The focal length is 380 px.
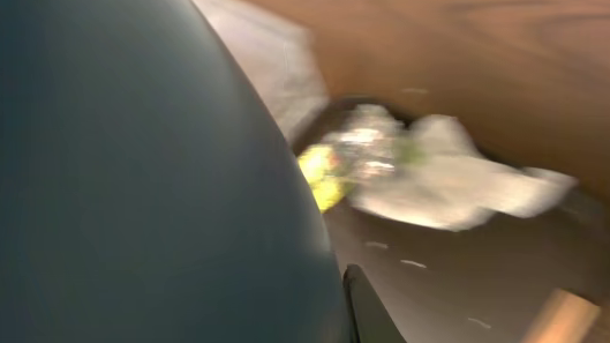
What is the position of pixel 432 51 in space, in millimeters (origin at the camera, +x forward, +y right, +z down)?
(407, 143, -133)

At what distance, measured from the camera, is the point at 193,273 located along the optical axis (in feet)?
0.185

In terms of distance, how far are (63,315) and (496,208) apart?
31.7 centimetres

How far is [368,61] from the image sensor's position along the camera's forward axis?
17.10 inches

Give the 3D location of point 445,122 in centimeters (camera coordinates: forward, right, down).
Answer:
(34.0, 13.0, -4.5)

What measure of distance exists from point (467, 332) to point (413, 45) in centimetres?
29.9

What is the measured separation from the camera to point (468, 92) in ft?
1.211

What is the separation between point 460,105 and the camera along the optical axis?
366 millimetres

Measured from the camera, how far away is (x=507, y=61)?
14.48 inches

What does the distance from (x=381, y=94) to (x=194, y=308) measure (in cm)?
38.1

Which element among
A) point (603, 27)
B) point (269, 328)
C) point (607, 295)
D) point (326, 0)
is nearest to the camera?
point (269, 328)

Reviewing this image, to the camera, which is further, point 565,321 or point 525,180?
point 525,180

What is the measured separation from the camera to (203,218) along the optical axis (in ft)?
0.198

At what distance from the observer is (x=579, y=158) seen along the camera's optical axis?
0.305 m

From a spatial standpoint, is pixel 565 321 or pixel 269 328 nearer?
pixel 269 328

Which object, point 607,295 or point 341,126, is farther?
point 341,126

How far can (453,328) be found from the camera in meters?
0.286

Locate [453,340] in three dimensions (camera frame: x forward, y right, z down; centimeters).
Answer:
(28.3, 11.3, 12.8)

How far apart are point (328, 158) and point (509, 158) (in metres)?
0.165

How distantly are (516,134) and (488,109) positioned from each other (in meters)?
0.037

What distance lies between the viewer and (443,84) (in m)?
0.384

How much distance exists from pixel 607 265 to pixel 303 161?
0.871 feet

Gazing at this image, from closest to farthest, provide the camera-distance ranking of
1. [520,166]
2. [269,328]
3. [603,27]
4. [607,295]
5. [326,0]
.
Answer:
[269,328] < [607,295] < [520,166] < [603,27] < [326,0]
